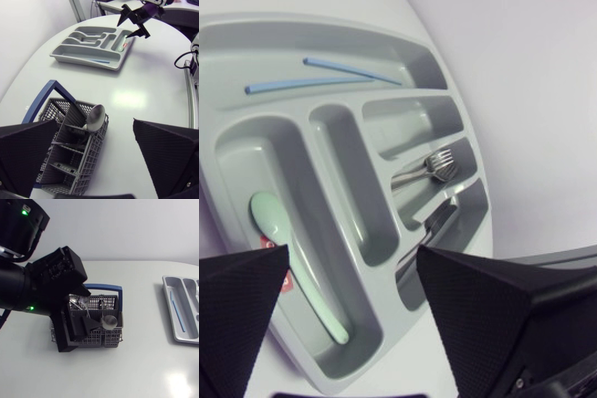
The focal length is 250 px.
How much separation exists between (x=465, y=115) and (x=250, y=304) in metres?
0.61

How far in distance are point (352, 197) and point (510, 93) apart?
568 mm

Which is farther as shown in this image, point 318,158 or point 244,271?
point 318,158

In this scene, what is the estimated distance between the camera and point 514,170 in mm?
673

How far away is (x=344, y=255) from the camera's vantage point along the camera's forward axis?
16.7cm

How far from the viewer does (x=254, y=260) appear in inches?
2.84

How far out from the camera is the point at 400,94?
0.777ft

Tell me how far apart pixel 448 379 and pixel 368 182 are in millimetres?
364

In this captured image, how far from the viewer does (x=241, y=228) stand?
11.5cm

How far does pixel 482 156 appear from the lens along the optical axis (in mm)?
699

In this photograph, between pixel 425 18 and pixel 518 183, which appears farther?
pixel 518 183

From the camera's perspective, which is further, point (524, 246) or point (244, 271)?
point (524, 246)

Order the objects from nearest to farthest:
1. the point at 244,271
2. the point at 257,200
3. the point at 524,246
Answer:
1. the point at 244,271
2. the point at 257,200
3. the point at 524,246

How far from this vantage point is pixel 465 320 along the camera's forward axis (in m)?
0.07

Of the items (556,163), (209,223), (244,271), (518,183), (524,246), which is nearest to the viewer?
(244,271)

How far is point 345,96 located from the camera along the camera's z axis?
0.18m

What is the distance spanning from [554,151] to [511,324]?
69.1 cm

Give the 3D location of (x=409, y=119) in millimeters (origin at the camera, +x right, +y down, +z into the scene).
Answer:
(18, -110, 340)

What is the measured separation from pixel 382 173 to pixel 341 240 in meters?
0.07

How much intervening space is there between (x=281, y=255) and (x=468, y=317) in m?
0.08

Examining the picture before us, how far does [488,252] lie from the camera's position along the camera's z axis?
1.773 ft

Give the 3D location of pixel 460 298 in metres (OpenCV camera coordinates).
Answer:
(0.021, 0.033, 0.077)

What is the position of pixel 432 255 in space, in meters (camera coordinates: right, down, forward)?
(0.014, 0.022, 0.096)
